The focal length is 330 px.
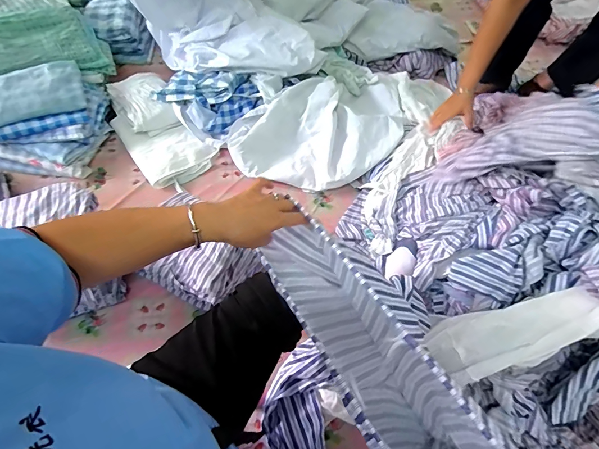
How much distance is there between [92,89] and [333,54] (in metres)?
0.921

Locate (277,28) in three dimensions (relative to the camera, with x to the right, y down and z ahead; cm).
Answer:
(-8.2, -71.2, 121.7)

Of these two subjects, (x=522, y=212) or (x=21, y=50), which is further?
(x=21, y=50)

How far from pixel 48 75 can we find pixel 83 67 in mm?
140

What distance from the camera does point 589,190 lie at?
2.493 ft

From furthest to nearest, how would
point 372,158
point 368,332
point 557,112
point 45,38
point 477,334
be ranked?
1. point 45,38
2. point 372,158
3. point 557,112
4. point 477,334
5. point 368,332

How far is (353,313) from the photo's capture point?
2.084 ft

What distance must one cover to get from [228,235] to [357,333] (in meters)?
0.346

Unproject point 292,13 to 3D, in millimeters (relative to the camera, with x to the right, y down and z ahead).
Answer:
(-31, -890, 1410)

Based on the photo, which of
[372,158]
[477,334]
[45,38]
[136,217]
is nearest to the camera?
[136,217]

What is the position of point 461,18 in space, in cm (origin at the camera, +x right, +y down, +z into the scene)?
(83.3, -106.6, 175.8)

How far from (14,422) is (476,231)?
888 mm

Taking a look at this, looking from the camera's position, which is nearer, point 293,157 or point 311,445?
point 311,445

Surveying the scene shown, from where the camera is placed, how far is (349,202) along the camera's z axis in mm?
1099

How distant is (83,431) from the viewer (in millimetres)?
213

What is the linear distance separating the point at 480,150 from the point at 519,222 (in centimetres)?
20.6

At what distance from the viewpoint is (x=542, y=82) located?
1300mm

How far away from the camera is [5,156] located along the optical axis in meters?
1.069

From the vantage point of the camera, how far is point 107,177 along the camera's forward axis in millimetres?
1108

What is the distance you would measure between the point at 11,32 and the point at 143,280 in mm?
1065

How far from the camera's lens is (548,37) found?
5.317 feet

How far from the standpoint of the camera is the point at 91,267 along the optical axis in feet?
1.202

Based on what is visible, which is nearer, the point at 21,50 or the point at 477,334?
the point at 477,334
